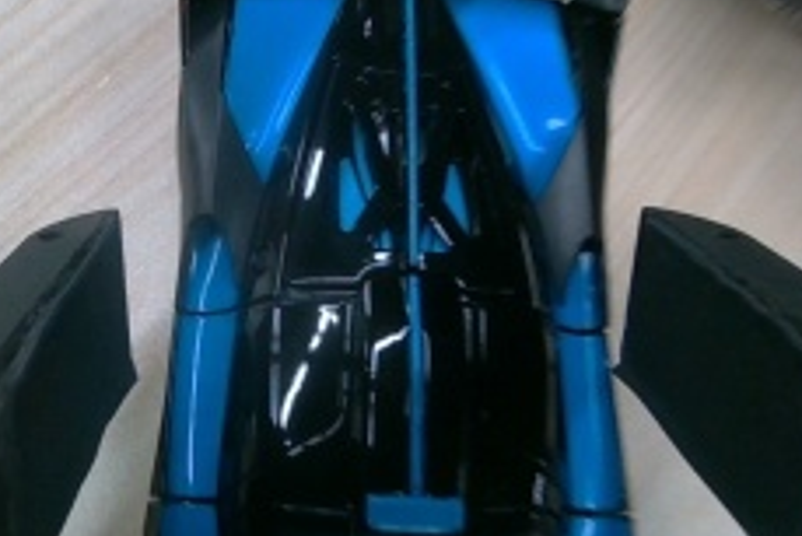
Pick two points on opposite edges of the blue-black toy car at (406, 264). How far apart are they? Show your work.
Physical span ≈ 5.7 cm
Opposite edges: (183, 264), (600, 264)
Span in the image = 600 − 183 = 417 px
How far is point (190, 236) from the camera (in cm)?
11.0
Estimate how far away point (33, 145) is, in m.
0.137
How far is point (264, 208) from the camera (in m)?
0.108
